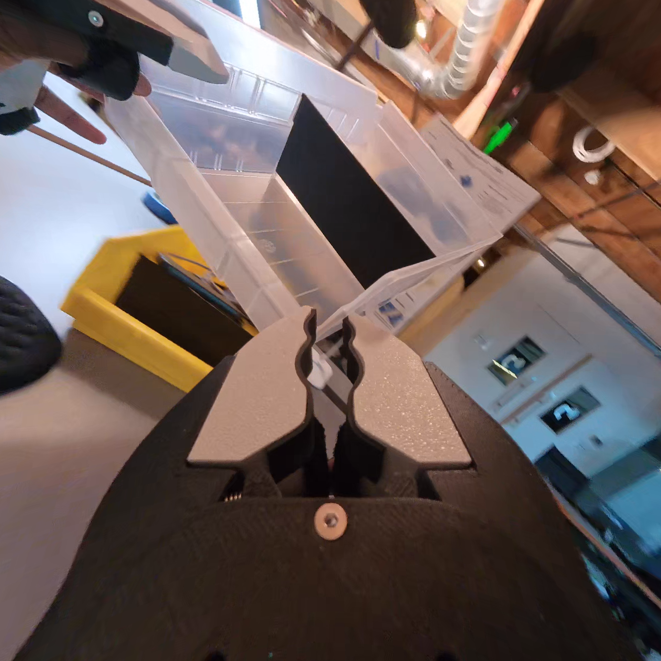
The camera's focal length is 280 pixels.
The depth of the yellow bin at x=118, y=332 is 10.5in.
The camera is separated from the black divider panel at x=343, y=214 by 10.0in.
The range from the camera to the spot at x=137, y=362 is 11.4in.
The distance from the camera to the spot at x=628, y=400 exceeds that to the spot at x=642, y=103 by 76.5in.
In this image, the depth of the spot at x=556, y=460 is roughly 96.6in.
